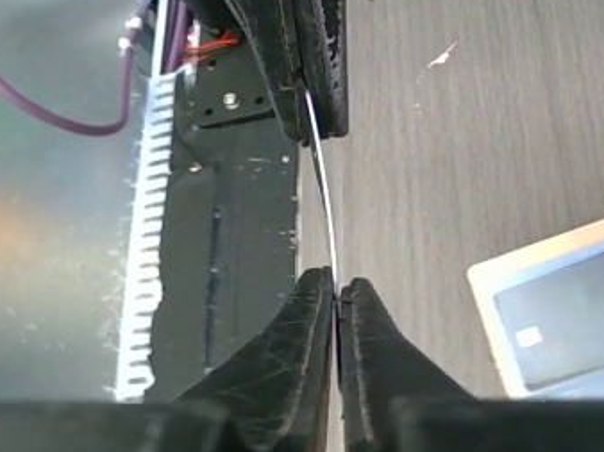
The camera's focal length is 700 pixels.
Which is the closer of the two, the spot at pixel (565,142) or the spot at pixel (24,284)? Answer in a sentence. -> Checking the spot at pixel (565,142) against the spot at pixel (24,284), the one with less depth is the spot at pixel (565,142).
what is distance of the spot at pixel (25,427) to the camera
Answer in a sentence. -> The range from the camera to the spot at pixel (25,427) is 35 millimeters.
distance from camera to the spot at pixel (377,6)? Answer in a sentence. -> The spot at pixel (377,6) appears at a camera distance of 470 millimeters.
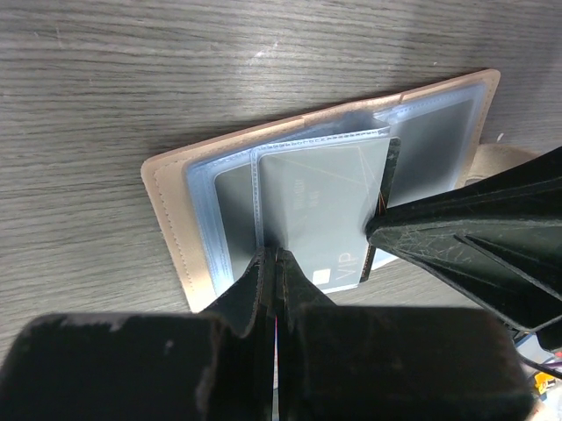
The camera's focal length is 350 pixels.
what is distance of the spot at pixel (323,247) to the camera
Answer in a sentence. -> The range from the camera to the spot at pixel (323,247) is 162 millimeters.
distance from camera to the spot at pixel (77,289)? Answer in a sentence. -> The spot at pixel (77,289) appears at a camera distance of 130 millimeters.
